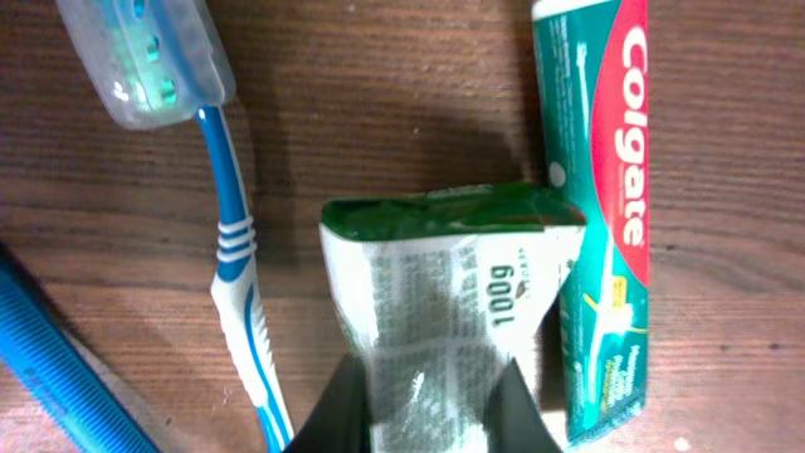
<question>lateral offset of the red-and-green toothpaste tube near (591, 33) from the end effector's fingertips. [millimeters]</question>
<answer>right: 38 mm</answer>
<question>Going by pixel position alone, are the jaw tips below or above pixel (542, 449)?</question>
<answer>above</answer>
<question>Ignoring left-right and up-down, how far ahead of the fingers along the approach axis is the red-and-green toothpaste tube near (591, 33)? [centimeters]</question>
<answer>1.8 cm</answer>
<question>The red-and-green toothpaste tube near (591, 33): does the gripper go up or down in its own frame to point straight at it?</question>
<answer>up</answer>
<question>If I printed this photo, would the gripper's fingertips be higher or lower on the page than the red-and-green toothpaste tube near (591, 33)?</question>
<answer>lower</answer>
